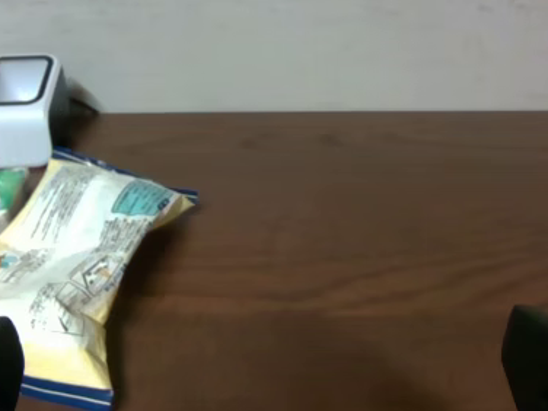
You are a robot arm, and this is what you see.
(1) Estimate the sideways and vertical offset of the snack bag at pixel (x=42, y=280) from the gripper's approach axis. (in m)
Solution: left: 0.129 metres, down: 0.101 metres
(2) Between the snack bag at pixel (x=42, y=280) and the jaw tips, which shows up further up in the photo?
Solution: the snack bag at pixel (x=42, y=280)
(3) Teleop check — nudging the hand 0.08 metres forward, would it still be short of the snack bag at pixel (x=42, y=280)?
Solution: yes
